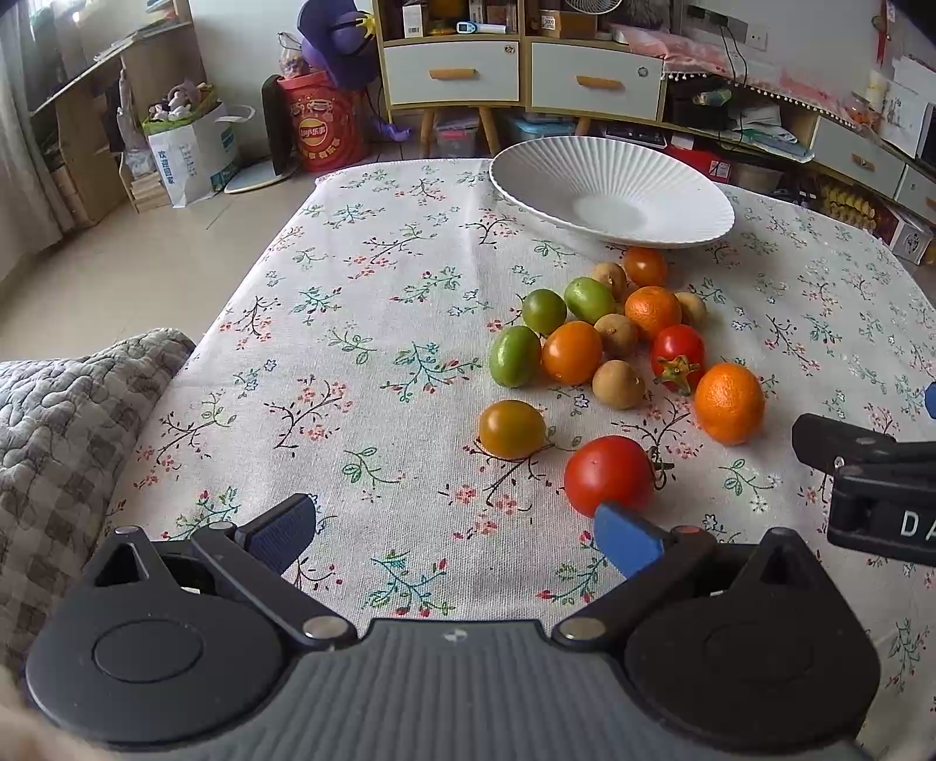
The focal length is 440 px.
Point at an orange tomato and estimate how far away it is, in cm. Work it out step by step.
Location: (570, 357)
Edges: (548, 337), (597, 367)
Size in the image = sqrt((597 - 548)^2 + (367 - 337)^2) = 57 px
Actual size: about 3.0 cm
Depth = focal length * actual size / size in the image = 440 * 3.0 / 57 = 23.2 cm
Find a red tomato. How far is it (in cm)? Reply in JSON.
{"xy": [612, 469], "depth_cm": 16.3}
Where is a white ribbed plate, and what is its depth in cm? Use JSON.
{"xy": [619, 191], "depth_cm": 33.9}
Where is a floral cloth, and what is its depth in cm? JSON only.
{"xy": [339, 379], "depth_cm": 23.9}
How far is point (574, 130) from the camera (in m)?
1.00
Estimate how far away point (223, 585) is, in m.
0.07
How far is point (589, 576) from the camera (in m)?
0.16
